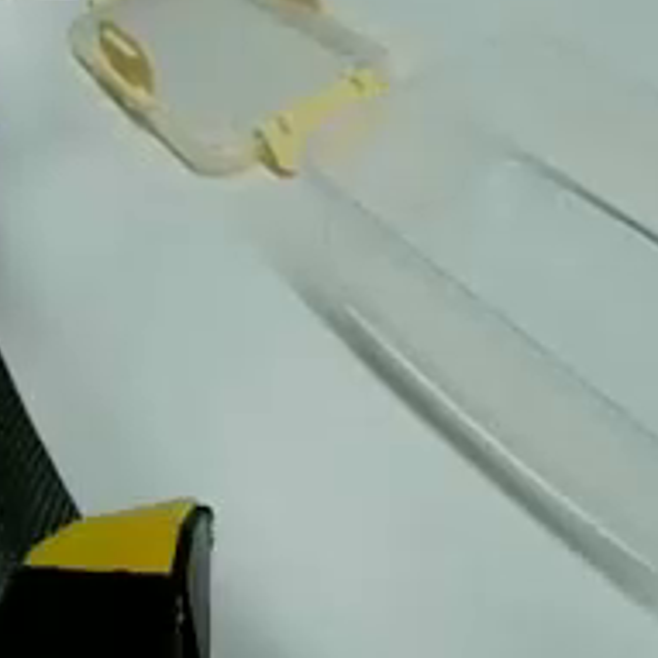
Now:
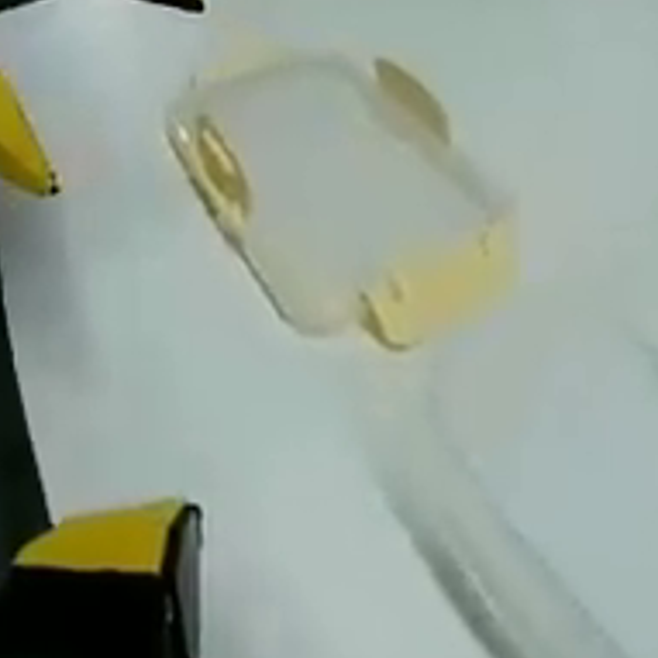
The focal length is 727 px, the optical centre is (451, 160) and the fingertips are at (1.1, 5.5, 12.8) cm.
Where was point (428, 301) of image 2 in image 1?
[309, 128]
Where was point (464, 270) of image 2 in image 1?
[344, 104]
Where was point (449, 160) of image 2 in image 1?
[322, 24]
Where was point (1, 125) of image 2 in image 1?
out of view
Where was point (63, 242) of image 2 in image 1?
out of view
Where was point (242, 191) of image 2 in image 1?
[145, 71]
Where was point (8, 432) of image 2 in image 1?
out of view
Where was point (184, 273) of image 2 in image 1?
[102, 159]
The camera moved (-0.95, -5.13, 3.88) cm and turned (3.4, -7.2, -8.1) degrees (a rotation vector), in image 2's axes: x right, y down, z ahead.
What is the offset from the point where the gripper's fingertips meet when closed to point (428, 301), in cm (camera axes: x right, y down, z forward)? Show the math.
Match in image 1: (309, 128)
Lens distortion: small
With the camera's turn undone = (309, 128) rotated by (-3.4, 7.2, 8.1) degrees = (405, 158)
Parallax in y = 158 - 301 = -143 px
Pixels from centre = 158 - 160 = -2 px
Depth = (focal length · move down - pixels from centre · move ahead) / parallax = (727 · (-5.13) - (-2) · 3.88) / (-143) = (-3729.51 - (-7.76)) / (-143) = -3721.75 / (-143) = 26.0 cm
Right of the camera = (x - centre x) · depth / focal length = (428 - 451) · 26.0 / 727 = -0.8 cm
Down from the camera = (y - centre y) · depth / focal length = (301 - 160) · 26.0 / 727 = 5.0 cm
Offset = (right, down, depth) - fingertips = (-0.8, 5.0, 26.0) - (1.1, 5.5, 12.8) = (-1.9, -0.5, 13.2) cm
Would closing now pinch that exact spot? no
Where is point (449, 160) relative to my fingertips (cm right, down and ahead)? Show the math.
Match in image 1: (322, 24)
Lens distortion: small
With the camera's turn undone = (322, 24) rotated by (-3.4, 7.2, 8.1) degrees = (432, 60)
Parallax in y = 60 - 160 = -100 px
Pixels from centre = 60 - 160 = -100 px
Depth = (focal length · move down - pixels from centre · move ahead) / parallax = (727 · (-5.13) - (-100) · 3.88) / (-100) = (-3729.51 - (-388)) / (-100) = -3341.51 / (-100) = 33.4 cm
Right of the camera = (x - centre x) · depth / focal length = (449 - 451) · 33.4 / 727 = -0.1 cm
Down from the camera = (y - centre y) · depth / focal length = (160 - 160) · 33.4 / 727 = 0.0 cm
Offset = (right, down, depth) - fingertips = (-0.1, 0.0, 33.4) - (1.1, 5.5, 12.8) = (-1.2, -5.5, 20.6) cm
Would closing now pinch that exact spot? no
